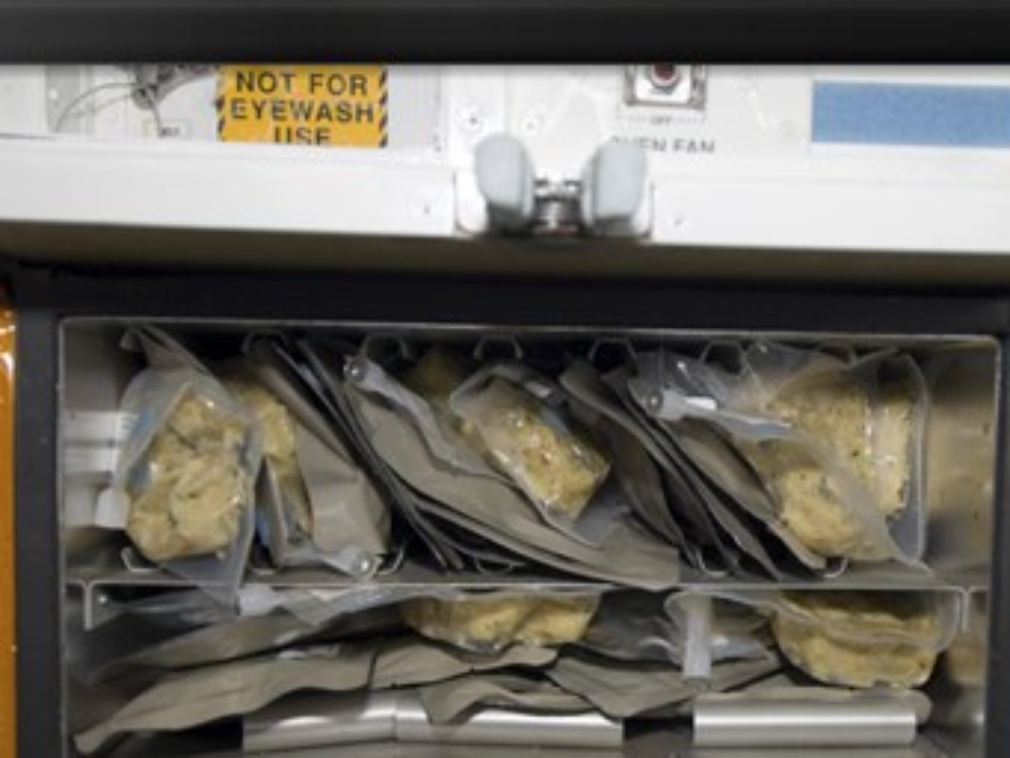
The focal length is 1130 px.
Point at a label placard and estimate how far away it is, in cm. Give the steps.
Position in the image: (303, 105)
Edge pixels: (217, 102), (386, 105)
Size in the image = √((386 − 217)² + (105 − 102)²) = 169 px
Physical size ≈ 6.9 cm
Depth = focal length × physical size ÷ size in the image = 1130 × 6.9 ÷ 169 = 46.1 cm
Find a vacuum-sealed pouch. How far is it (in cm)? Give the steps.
Position in the image: (294, 676)
Edge pixels: (75, 735), (555, 652)
Size in the image = √((555 − 75)² + (735 − 652)²) = 487 px
Physical size ≈ 23.4 cm
Depth = focal length × physical size ÷ size in the image = 1130 × 23.4 ÷ 487 = 54.3 cm
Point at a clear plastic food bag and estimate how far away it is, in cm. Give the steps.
Position in the image: (813, 439)
Edge pixels: (650, 353), (922, 513)
Size in the image = √((922 − 650)² + (513 − 353)²) = 316 px
Physical size ≈ 15.1 cm
Depth = focal length × physical size ÷ size in the image = 1130 × 15.1 ÷ 316 = 54.0 cm
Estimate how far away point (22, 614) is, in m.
0.485
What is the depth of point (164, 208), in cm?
43.0
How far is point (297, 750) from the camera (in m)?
0.549
